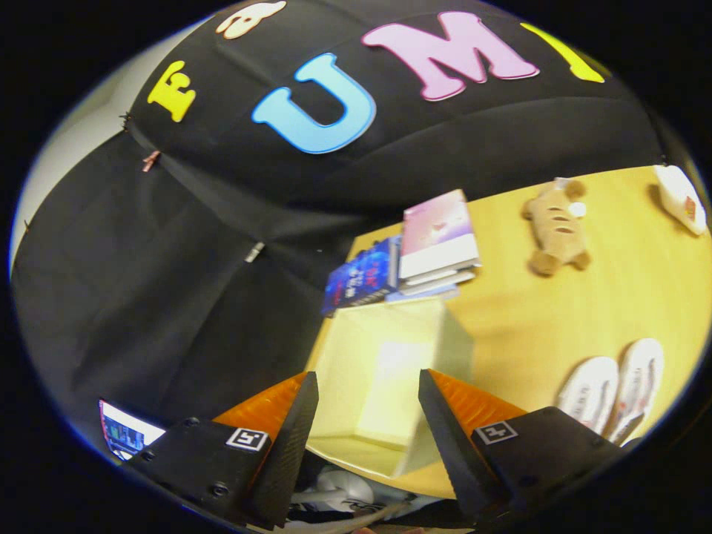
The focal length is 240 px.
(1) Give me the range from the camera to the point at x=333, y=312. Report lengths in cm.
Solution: 67.8 centimeters
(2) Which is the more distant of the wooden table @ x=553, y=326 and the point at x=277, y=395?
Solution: the wooden table @ x=553, y=326
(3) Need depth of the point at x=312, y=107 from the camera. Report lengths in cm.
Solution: 53.0 centimeters
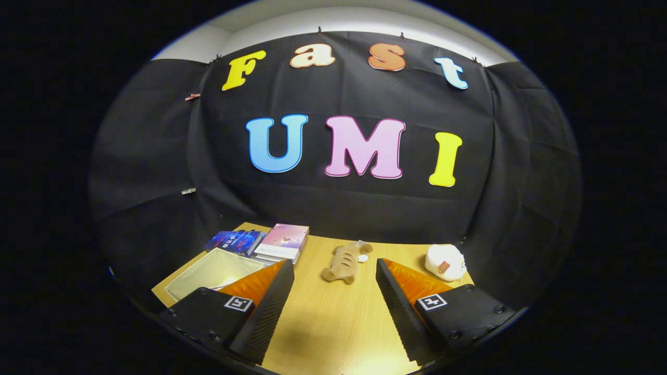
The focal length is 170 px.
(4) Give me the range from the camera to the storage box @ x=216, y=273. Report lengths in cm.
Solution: 40.0 centimeters
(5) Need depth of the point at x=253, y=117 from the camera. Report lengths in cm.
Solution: 74.2 centimeters
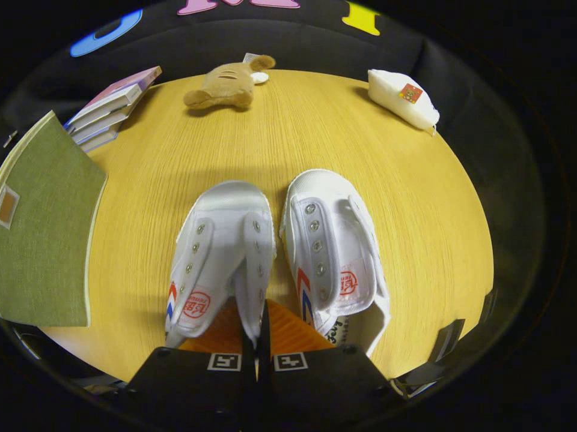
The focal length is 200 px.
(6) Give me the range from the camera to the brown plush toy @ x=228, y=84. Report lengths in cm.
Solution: 24.8 centimeters
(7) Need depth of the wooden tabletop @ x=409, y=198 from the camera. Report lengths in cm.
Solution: 23.8 centimeters
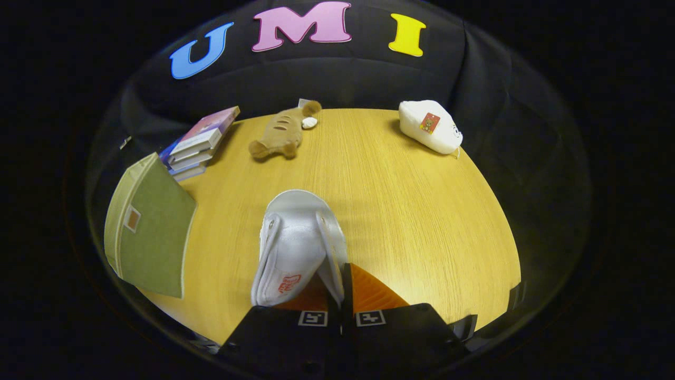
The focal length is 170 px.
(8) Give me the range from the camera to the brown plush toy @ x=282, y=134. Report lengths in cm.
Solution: 35.5 centimeters
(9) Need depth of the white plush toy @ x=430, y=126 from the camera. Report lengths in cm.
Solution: 31.6 centimeters
